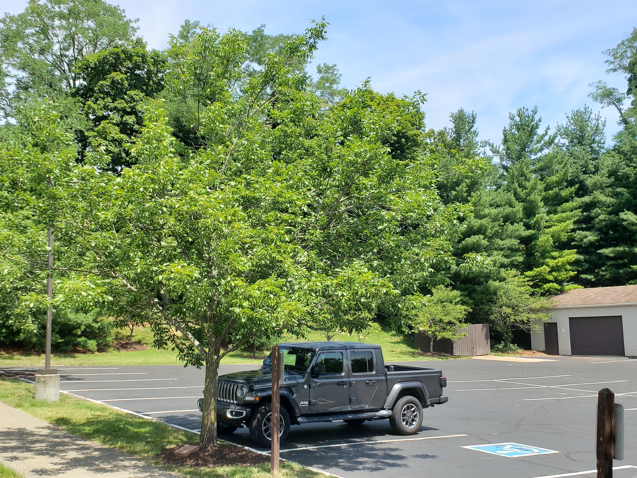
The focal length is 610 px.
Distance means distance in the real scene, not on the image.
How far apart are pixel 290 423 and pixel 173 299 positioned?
322 cm

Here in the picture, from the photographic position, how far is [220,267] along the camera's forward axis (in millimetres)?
8375

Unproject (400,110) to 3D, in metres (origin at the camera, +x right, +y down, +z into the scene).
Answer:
(1.55, -2.45, 11.79)

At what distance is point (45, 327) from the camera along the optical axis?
28199mm

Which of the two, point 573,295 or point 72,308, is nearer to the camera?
point 72,308

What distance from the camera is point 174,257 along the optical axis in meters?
8.34

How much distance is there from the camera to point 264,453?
31.5 feet

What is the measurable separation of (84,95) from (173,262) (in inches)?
1158

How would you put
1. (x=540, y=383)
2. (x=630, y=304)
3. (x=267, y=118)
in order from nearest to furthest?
(x=267, y=118), (x=540, y=383), (x=630, y=304)

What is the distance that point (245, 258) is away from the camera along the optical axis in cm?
776

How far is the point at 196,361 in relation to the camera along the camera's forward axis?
9702mm

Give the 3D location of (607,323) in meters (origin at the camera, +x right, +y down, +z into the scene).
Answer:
(17.39, 5.08, 38.48)

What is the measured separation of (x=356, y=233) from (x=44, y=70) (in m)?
30.9

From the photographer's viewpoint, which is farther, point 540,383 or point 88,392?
point 540,383

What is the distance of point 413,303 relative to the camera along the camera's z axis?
9591 millimetres

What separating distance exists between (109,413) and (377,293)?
7.83 m

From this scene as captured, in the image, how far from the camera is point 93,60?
2923cm

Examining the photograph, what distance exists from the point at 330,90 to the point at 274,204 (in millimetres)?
33019

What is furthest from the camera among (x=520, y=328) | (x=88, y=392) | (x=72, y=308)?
(x=520, y=328)

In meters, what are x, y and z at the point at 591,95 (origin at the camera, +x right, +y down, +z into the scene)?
(26.82, -14.16, 62.66)

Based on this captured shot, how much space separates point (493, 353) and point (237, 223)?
120ft

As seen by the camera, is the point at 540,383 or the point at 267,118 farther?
the point at 540,383

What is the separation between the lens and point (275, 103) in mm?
10926
